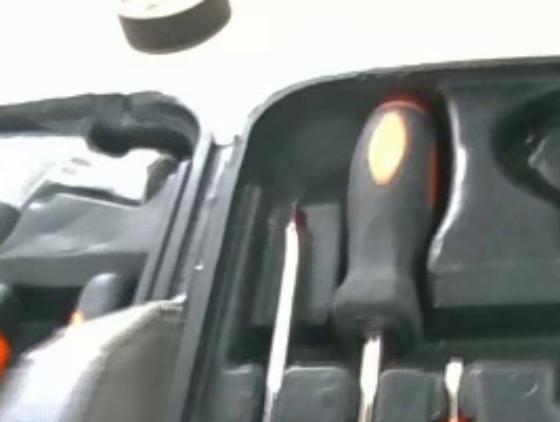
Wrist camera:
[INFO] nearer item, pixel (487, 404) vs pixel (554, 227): Pixel (487, 404).
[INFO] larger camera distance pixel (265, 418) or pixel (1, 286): Pixel (1, 286).
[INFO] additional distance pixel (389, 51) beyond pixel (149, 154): 66 millimeters.
